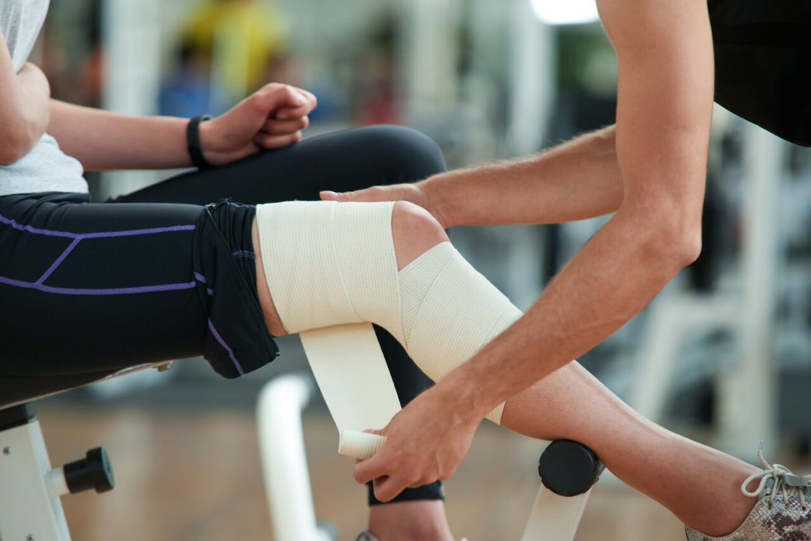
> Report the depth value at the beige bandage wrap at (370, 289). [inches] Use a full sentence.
From the viewpoint of this photo, the beige bandage wrap at (370, 289) is 41.2 in away.
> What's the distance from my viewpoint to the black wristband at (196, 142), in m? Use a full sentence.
The z-distance from the camera to the black wristband at (196, 142) is 1.292 m.
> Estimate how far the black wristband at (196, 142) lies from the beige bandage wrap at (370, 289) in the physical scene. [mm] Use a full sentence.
The estimated distance from the black wristband at (196, 142) to the beige bandage wrap at (370, 289) is 356 mm.
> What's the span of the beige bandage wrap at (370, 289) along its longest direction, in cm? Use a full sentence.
The physical length of the beige bandage wrap at (370, 289) comes to roughly 27.7 cm.
